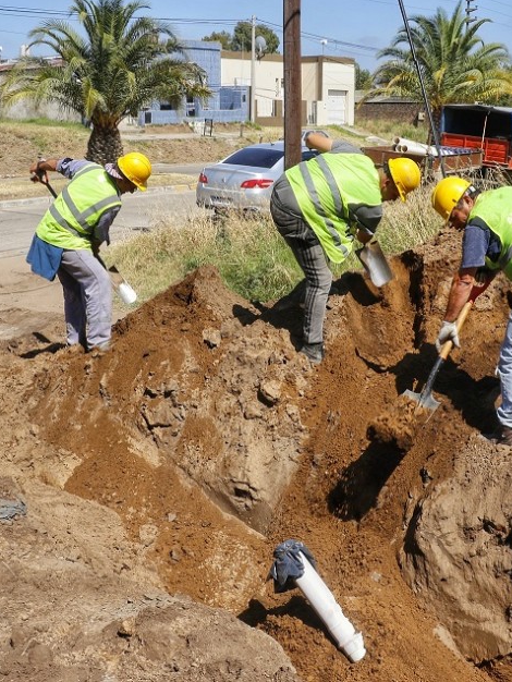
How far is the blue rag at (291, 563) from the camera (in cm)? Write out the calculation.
Endpoints: (274, 590), (311, 553)
Physical span ≈ 24.9 cm
Apparent span = √((311 − 274)² + (590 − 553)²) = 52 px
Focal length ≈ 860 px
Depth = focal length × physical span / apparent span = 860 × 24.9 / 52 = 411.8 cm
